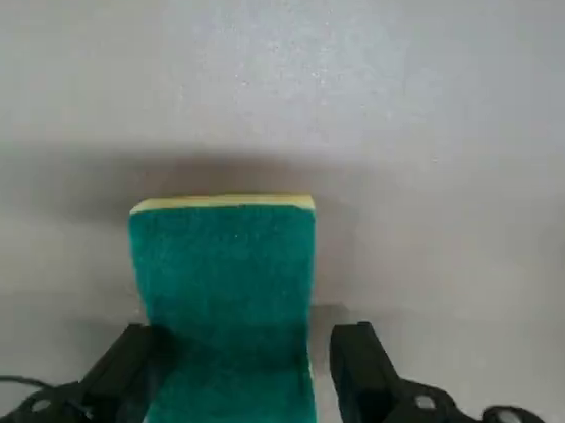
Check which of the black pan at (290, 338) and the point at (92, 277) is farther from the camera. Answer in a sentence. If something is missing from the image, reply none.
none
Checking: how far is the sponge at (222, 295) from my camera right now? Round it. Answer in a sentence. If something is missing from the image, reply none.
The sponge at (222, 295) has a depth from the camera of 14 cm.
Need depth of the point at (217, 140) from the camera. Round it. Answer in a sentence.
In camera coordinates, the point at (217, 140) has a depth of 16 cm.
